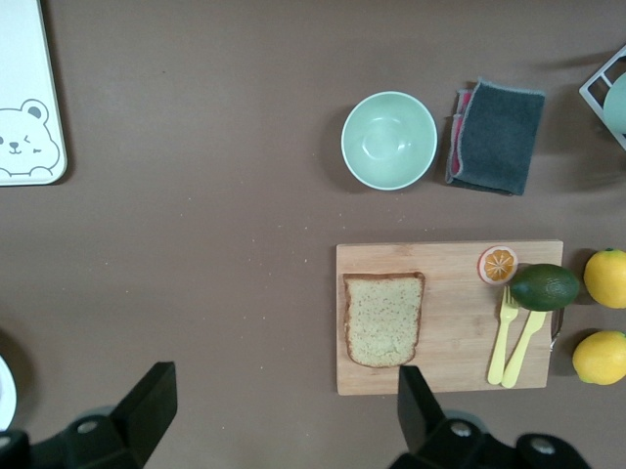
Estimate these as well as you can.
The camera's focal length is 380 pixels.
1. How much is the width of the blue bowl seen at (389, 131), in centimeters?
Roughly 11.8 cm.
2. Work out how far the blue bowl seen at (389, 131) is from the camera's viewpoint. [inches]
Roughly 19.9 in.
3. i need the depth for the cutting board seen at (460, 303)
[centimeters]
Roughly 55.8 cm.
